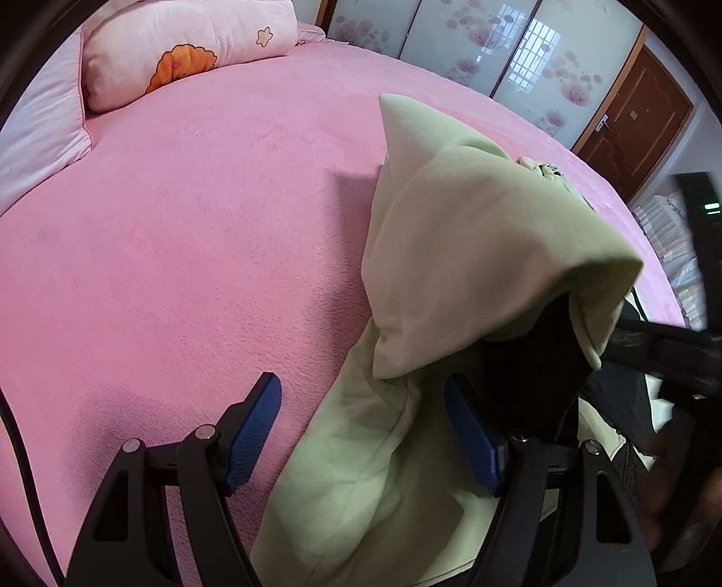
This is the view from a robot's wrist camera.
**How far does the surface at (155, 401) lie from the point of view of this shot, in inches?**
Approx. 3.6 inches.

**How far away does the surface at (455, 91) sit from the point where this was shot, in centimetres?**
Approx. 71.8 centimetres.

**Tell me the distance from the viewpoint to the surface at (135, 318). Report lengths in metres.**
Approx. 0.108 metres.

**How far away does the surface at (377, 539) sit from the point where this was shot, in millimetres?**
Approx. 90 millimetres.

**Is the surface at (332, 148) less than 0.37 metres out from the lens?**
Yes.

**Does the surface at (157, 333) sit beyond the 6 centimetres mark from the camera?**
Yes.

